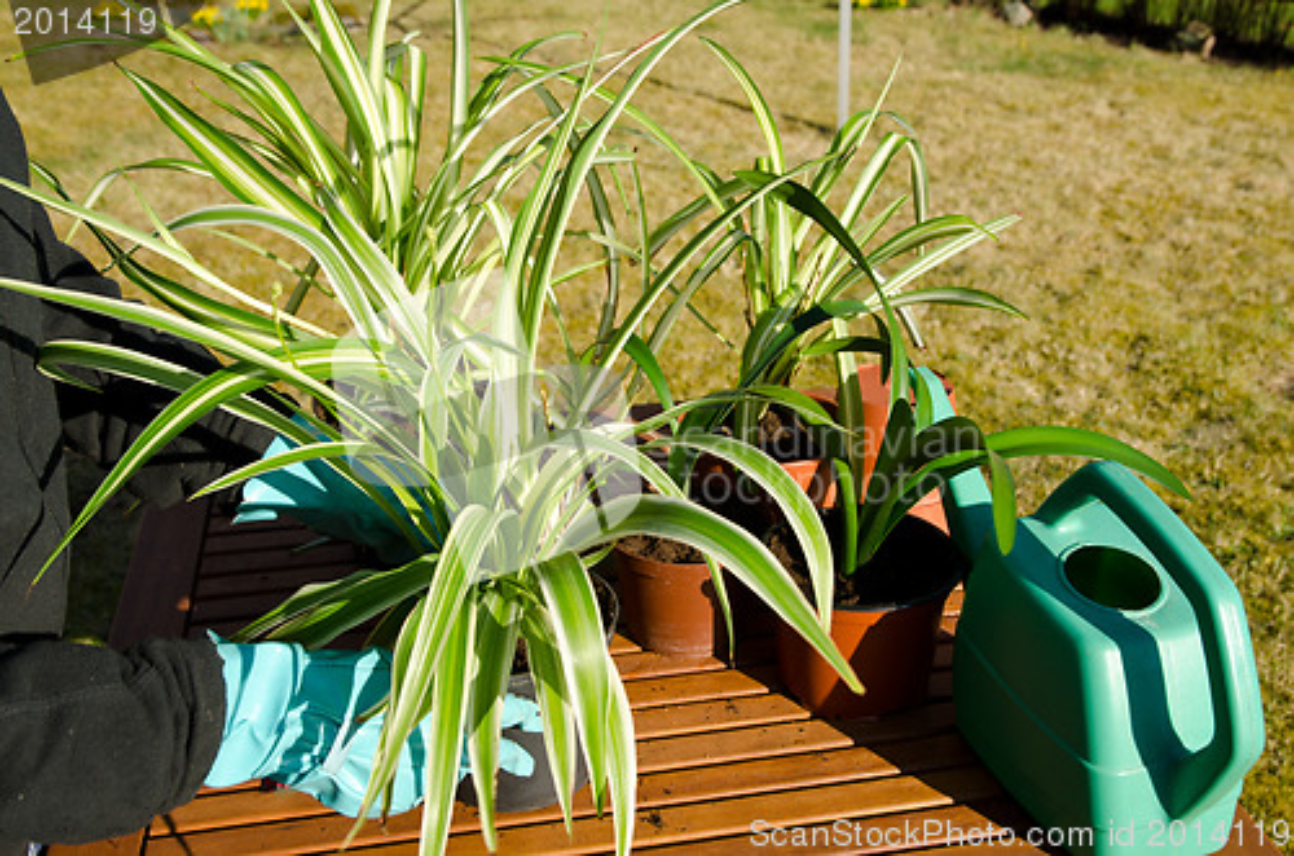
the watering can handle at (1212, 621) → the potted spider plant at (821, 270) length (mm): 478
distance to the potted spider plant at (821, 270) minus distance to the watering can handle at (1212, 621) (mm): 386
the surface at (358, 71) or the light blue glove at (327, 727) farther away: surface at (358, 71)
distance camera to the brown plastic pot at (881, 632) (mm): 983
